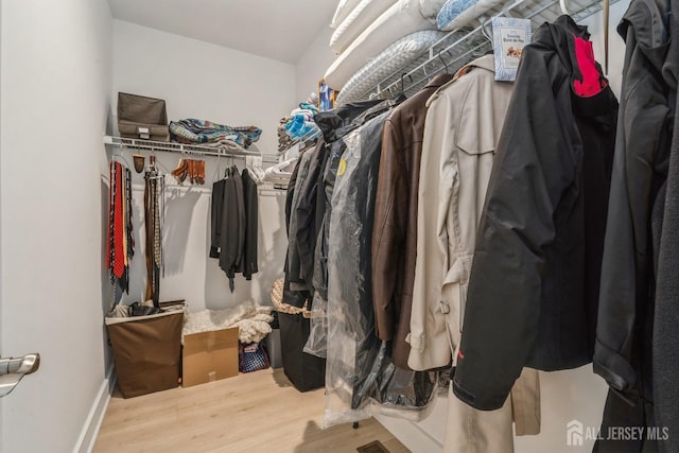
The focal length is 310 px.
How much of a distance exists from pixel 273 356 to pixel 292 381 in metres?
0.33

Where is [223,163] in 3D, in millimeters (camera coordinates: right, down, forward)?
(-1091, -588, 2932)

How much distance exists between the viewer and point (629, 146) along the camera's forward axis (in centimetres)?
52

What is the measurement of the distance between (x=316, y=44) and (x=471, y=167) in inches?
102

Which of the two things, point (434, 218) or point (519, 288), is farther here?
point (434, 218)

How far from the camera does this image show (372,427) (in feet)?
6.13

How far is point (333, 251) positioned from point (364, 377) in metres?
0.42

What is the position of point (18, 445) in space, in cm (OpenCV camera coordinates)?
(-94, 64, 92)

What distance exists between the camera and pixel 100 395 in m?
1.92

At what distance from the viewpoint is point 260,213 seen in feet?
10.1

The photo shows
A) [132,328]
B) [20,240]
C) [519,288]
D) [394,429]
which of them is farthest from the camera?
[132,328]

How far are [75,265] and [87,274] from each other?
0.80 feet

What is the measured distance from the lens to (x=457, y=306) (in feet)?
2.54

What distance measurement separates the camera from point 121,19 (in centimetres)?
256

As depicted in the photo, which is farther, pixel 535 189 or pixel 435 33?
pixel 435 33

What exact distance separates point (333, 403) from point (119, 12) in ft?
10.5

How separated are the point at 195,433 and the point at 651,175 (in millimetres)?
2260

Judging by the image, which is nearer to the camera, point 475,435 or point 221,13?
point 475,435

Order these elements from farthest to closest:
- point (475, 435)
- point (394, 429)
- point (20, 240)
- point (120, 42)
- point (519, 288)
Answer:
point (120, 42) → point (394, 429) → point (20, 240) → point (475, 435) → point (519, 288)

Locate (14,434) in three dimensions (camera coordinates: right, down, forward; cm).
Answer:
(-93, 60, 89)

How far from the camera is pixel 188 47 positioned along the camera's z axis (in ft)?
9.29

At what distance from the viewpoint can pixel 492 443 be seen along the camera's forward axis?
0.76 metres

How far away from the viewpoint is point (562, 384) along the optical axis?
39.6 inches
